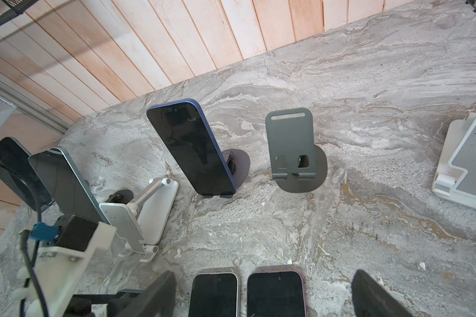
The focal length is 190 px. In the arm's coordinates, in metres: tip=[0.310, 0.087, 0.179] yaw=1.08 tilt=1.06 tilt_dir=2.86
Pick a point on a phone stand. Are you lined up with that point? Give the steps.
Phone stand: at (298, 158)
Where the gripper would land if lowered vertically: (309, 291)
Error right in the image ≈ 0.012 m, ignoring height (the point only appears left of the landing spot because of the viewpoint)
Error up in the image ≈ 0.136 m
Image right, in the arm's axes = (cos(yaw), sin(yaw)) = (cos(1.08), sin(1.08)) = (0.471, 0.882)
Image up, in the arm's axes = (-sin(yaw), cos(yaw)) = (-0.882, 0.471)
Move = error right × image right + error up × image up = 0.012 × (0.471, 0.882) + 0.136 × (-0.882, 0.471) = (-0.114, 0.075) m
New position = tip + move = (0.310, 0.087) + (-0.114, 0.075) = (0.196, 0.162) m
Length of the move = √((-0.114)² + 0.075²) = 0.136 m
Lined up (within 0.02 m)? 0.136 ≥ 0.02, so no
